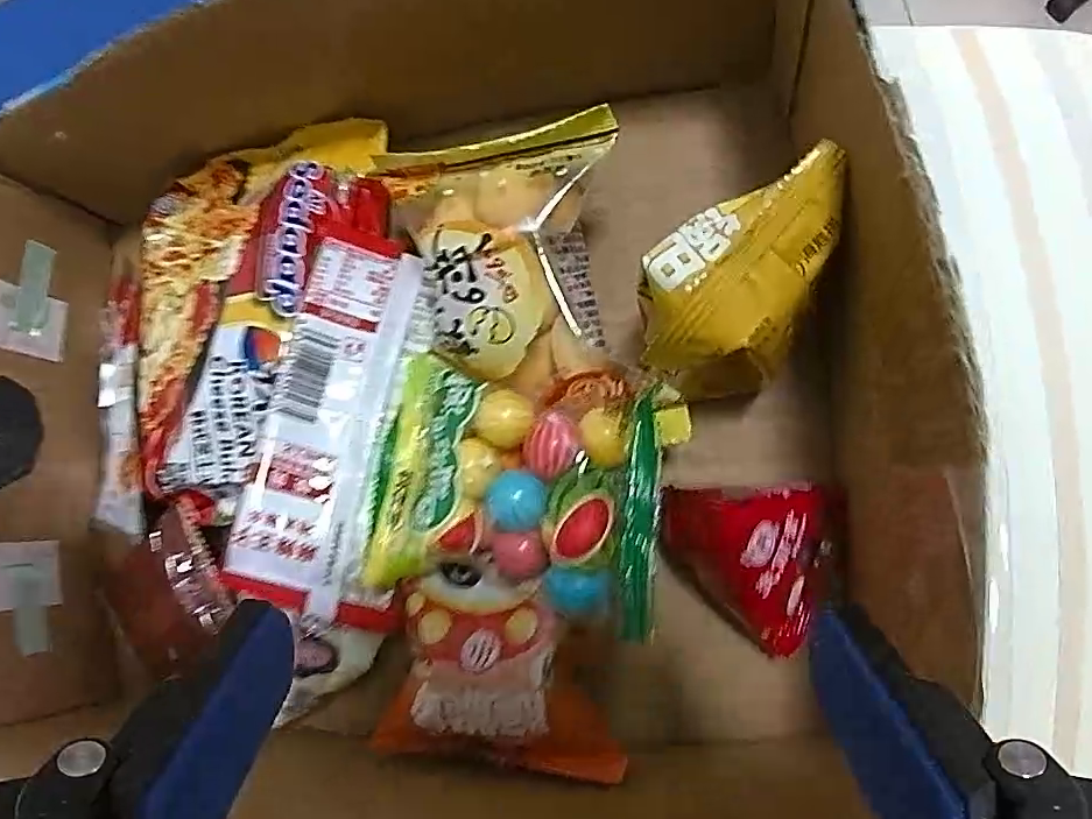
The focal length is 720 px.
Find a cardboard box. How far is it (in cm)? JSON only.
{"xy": [914, 274], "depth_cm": 13.8}
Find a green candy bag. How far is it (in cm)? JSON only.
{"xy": [542, 507], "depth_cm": 19.9}
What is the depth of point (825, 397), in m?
0.230
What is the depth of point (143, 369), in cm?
25.4
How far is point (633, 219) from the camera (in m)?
0.254
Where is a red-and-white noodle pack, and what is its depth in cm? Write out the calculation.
Pixel: (332, 411)
Opposite edges: (265, 416), (377, 443)
Size in pixels = √((377 − 265)² + (443 − 416)²) = 115 px
Real size ≈ 3.8 cm
Distance from the camera = focal length × real size ÷ size in pixels = 720 × 3.8 ÷ 115 = 23.8 cm
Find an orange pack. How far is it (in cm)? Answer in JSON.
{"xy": [494, 704], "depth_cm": 19.8}
